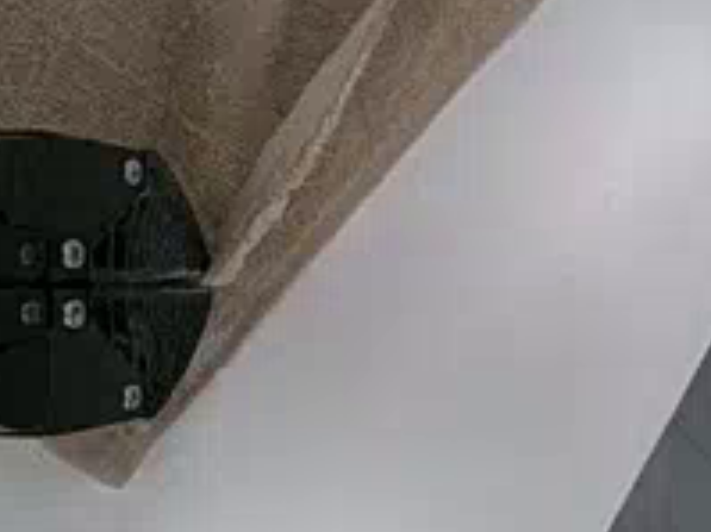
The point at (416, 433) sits 11.1 inches from the camera.
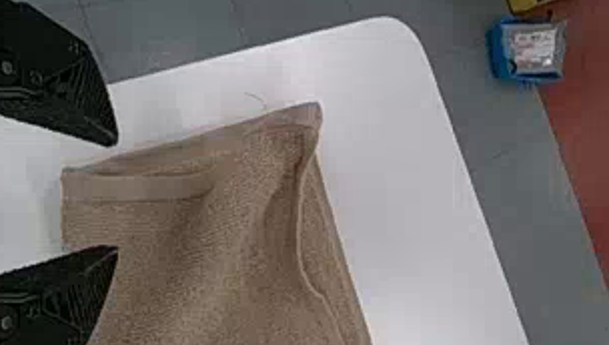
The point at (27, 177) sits 8.5 inches from the camera.
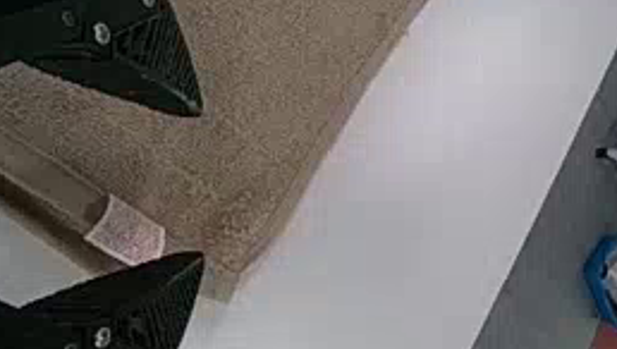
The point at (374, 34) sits 11.1 inches from the camera.
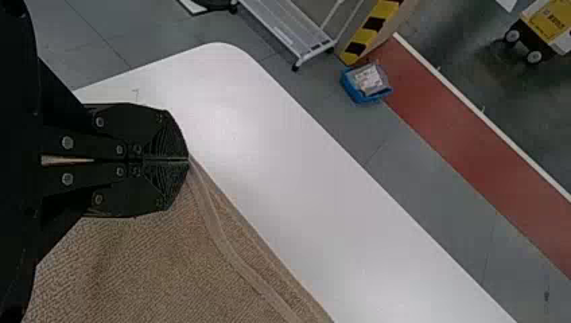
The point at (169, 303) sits 7.3 inches from the camera.
